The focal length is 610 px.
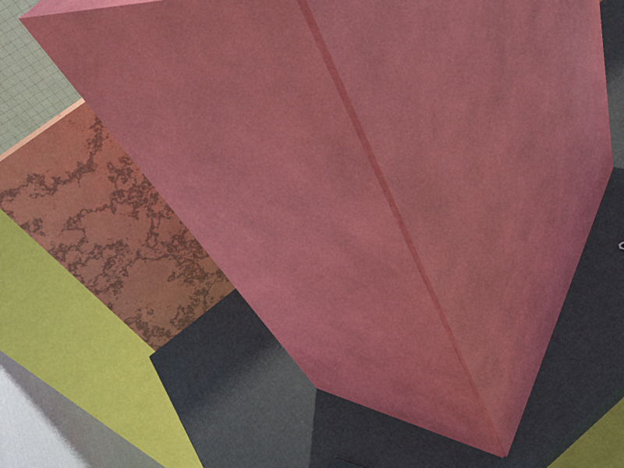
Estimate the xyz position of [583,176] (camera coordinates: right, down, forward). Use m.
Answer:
(0.369, -0.078, 0.833)

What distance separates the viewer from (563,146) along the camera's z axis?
73.9 centimetres

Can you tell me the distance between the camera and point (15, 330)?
8.325 ft

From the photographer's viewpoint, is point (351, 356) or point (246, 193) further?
point (351, 356)

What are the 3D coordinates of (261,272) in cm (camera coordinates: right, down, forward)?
(-5.4, 4.2, 66.2)

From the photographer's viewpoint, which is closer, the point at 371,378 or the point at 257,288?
the point at 257,288

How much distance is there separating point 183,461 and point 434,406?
1.273 meters

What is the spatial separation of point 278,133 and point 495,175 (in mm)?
245

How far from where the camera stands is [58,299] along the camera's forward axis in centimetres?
256.0

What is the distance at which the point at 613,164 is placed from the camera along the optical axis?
0.968m

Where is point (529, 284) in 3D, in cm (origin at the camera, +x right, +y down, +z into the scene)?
(25.2, 5.8, 71.2)

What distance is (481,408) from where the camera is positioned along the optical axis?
656 millimetres

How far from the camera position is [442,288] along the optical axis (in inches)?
20.63

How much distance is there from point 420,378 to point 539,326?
0.197m

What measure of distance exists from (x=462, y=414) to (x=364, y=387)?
14.3 cm

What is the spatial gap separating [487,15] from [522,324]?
36.4 cm

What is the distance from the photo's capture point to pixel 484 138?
548mm

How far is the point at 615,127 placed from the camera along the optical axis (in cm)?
101.7

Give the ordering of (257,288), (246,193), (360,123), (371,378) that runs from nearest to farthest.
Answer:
1. (360,123)
2. (246,193)
3. (257,288)
4. (371,378)

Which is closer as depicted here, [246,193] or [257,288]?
[246,193]

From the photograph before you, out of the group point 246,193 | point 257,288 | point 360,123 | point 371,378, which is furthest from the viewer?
point 371,378

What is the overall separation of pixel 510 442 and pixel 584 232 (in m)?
0.327

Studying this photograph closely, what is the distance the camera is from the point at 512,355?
2.298 feet
